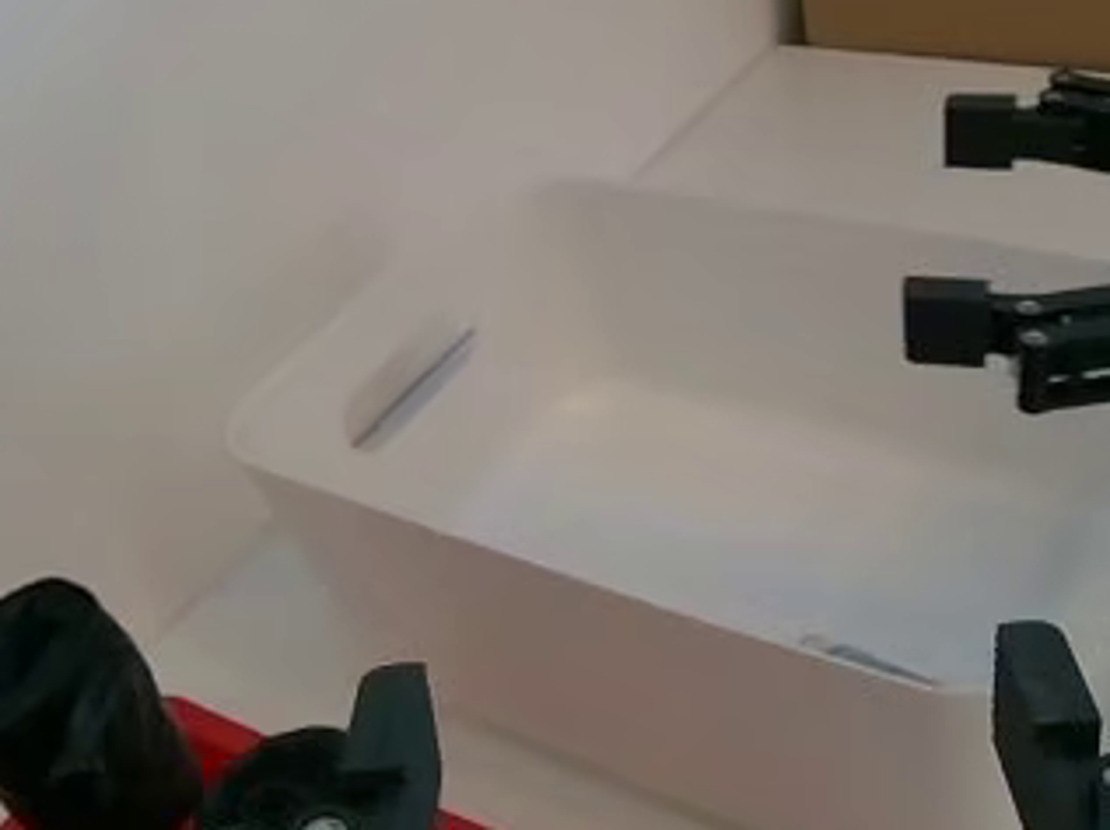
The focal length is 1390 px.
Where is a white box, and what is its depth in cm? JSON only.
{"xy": [625, 467], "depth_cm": 60.3}
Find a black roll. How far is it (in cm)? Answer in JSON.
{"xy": [47, 702], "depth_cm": 32.1}
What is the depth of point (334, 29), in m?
0.61
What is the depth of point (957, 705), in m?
0.34
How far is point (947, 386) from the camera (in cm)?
53.4
